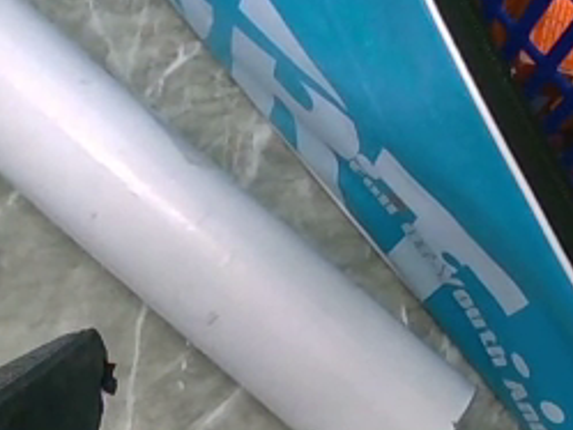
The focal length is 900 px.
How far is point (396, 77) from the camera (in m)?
0.32
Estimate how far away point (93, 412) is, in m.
0.14
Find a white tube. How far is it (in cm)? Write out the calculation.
Position in the image: (332, 364)
Opposite edges: (21, 189), (114, 81)
Size in the image = √((114 - 21)² + (189 - 81)²) = 143 px
Real size ≈ 5.9 cm
Distance = focal length · real size / size in the image = 900 · 5.9 / 143 = 37.1 cm
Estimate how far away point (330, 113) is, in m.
0.38
